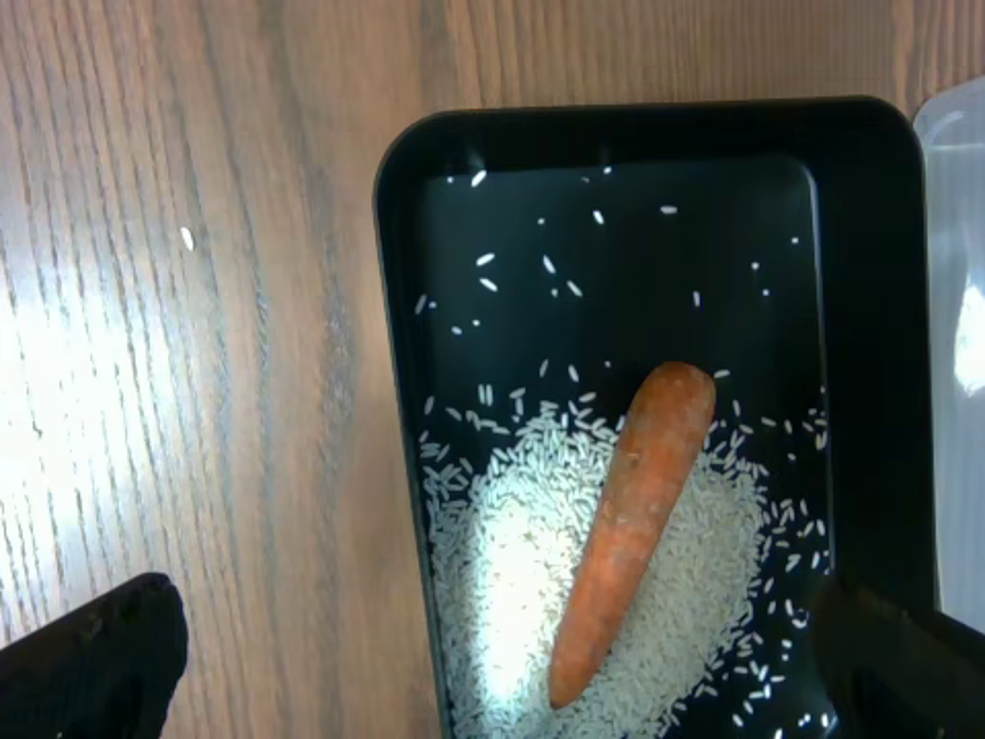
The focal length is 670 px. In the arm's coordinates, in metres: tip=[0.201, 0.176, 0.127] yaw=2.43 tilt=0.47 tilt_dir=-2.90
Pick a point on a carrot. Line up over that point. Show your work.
Carrot: at (672, 411)
Spot straight below the gripper: (374, 437)
Offset right in the picture ≈ 0.095 m
Offset up in the picture ≈ 0.011 m
Picture right, in the arm's axes = (cos(yaw), sin(yaw)) = (cos(2.43), sin(2.43)) = (-0.757, 0.653)
Picture up, in the arm's axes = (-sin(yaw), cos(yaw)) = (-0.653, -0.757)
Move = offset right × picture right + offset up × picture up = 0.095 × (-0.757, 0.653) + 0.011 × (-0.653, -0.757) = (-0.079, 0.054) m
Goal = tip + move = (0.201, 0.176) + (-0.079, 0.054) = (0.122, 0.230) m
Length of the move = √((-0.079)² + 0.054²) = 0.096 m
Lined up before the move (within 0.02 m)? 0.096 ≥ 0.02, so no
